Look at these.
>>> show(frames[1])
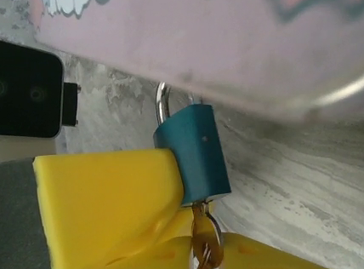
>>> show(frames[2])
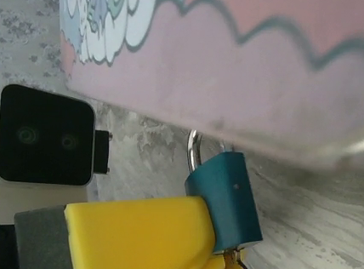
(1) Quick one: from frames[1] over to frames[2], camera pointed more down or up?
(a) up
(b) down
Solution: a
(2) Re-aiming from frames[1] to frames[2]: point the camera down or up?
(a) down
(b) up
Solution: b
